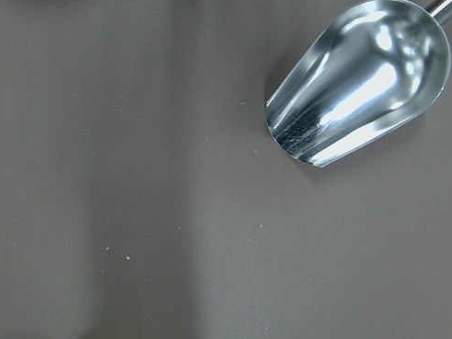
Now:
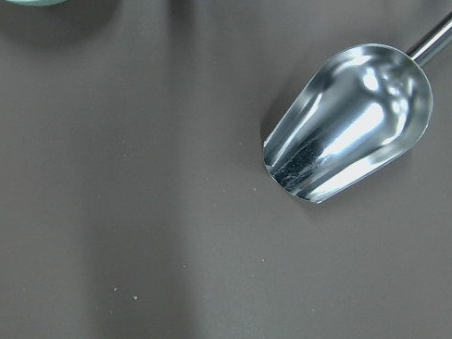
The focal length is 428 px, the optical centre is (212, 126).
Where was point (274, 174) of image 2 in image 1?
[277, 136]
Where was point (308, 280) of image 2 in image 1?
[308, 247]
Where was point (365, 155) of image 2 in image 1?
[373, 119]
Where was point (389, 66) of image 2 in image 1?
[405, 23]
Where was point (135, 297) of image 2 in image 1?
[128, 258]
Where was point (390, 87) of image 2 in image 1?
[405, 47]
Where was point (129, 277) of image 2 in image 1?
[122, 236]
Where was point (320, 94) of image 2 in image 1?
[328, 52]
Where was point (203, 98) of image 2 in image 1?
[205, 54]
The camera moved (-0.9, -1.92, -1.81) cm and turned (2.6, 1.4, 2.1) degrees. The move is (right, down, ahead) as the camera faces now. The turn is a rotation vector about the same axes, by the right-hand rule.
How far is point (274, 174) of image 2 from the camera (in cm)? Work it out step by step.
Match in image 1: (277, 136)
Lens distortion: small
Corrected for the turn = (277, 136) rotated by (-2.6, -1.4, -2.1) degrees = (267, 153)
Shift in y = 153 - 174 = -21 px
Pixels from centre = 153 - 126 = 27 px
Depth = (focal length · move down - pixels from centre · move ahead) / shift = (428 · (-1.92) - 27 · (-1.81)) / (-21) = (-821.76 - (-48.87)) / (-21) = -772.89 / (-21) = 36.8 cm
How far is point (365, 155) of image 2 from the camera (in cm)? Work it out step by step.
Match in image 1: (373, 119)
Lens distortion: small
Corrected for the turn = (373, 119) rotated by (-2.6, -1.4, -2.1) degrees = (361, 133)
Shift in y = 133 - 155 = -22 px
Pixels from centre = 133 - 126 = 7 px
Depth = (focal length · move down - pixels from centre · move ahead) / shift = (428 · (-1.92) - 7 · (-1.81)) / (-22) = (-821.76 - (-12.67)) / (-22) = -809.09 / (-22) = 36.8 cm
